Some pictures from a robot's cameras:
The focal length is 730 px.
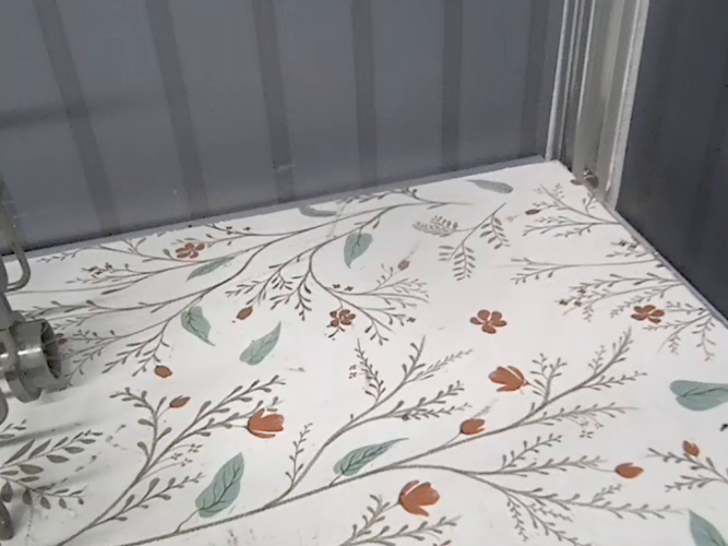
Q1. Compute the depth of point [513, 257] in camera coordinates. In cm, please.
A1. 39.4

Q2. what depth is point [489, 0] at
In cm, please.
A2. 47.1

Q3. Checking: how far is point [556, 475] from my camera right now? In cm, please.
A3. 27.1

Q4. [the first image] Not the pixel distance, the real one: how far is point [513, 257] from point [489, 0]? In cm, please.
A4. 16.2

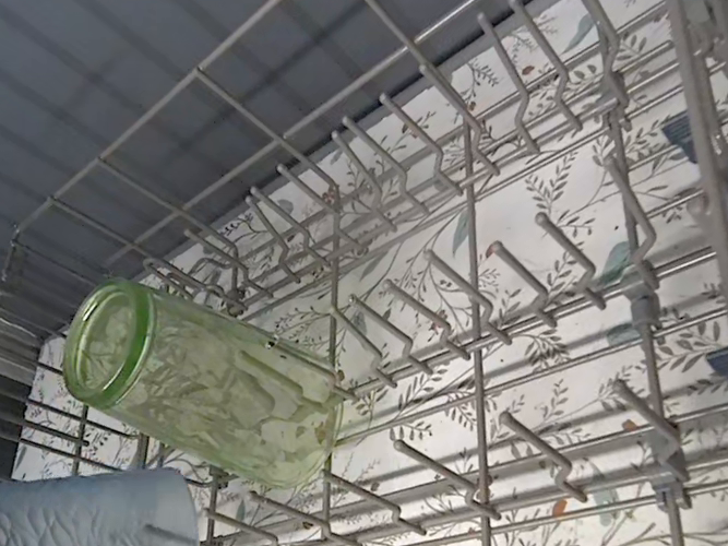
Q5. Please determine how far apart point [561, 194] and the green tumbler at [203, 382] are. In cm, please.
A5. 23.4

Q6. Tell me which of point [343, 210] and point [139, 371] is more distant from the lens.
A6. point [343, 210]

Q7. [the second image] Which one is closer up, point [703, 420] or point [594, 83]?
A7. point [703, 420]

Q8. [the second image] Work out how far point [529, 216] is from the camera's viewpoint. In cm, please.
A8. 45.5

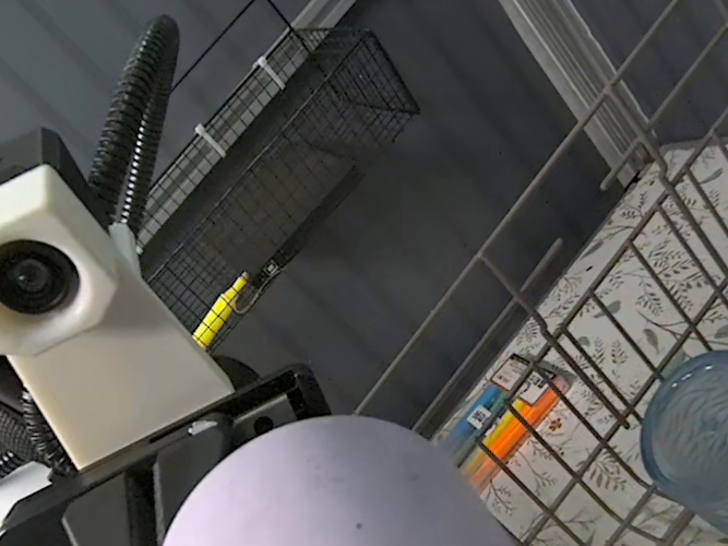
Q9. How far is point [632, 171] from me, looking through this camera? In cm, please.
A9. 95.2

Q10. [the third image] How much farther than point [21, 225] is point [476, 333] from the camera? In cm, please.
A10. 74.8

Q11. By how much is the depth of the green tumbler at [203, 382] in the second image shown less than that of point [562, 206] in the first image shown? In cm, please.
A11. 7.7

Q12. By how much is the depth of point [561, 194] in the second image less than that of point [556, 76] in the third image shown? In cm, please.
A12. 47.8

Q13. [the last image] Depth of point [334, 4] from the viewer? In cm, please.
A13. 80.9

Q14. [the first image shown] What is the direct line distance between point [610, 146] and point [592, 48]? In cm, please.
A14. 5.9

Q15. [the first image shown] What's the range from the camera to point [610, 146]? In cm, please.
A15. 50.0

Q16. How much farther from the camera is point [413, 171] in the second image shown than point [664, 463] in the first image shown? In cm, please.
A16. 28.2

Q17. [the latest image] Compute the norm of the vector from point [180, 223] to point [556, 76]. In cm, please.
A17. 47.7

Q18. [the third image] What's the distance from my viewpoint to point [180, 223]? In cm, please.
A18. 76.0

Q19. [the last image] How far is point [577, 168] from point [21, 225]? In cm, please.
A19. 86.0

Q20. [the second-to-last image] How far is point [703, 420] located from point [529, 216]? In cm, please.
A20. 16.6

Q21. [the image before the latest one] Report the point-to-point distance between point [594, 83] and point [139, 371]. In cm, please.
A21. 31.5

